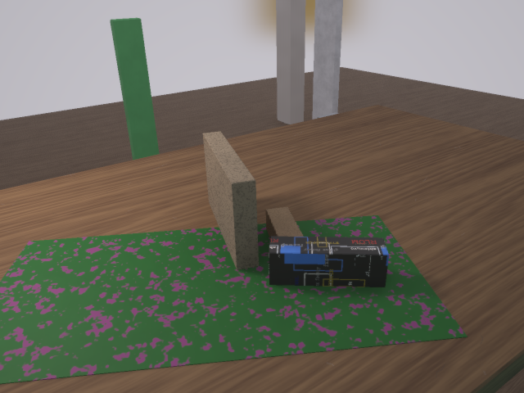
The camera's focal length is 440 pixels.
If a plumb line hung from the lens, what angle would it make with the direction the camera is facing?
64 deg

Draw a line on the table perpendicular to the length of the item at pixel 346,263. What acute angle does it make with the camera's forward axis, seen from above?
4 deg

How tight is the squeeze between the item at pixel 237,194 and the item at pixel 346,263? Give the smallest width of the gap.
1.5 centimeters

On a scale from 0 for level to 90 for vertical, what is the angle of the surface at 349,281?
90 deg

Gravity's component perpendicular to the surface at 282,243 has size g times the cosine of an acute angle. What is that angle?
0 deg

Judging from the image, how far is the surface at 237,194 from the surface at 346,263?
14.1 centimeters

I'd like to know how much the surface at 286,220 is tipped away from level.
0 deg

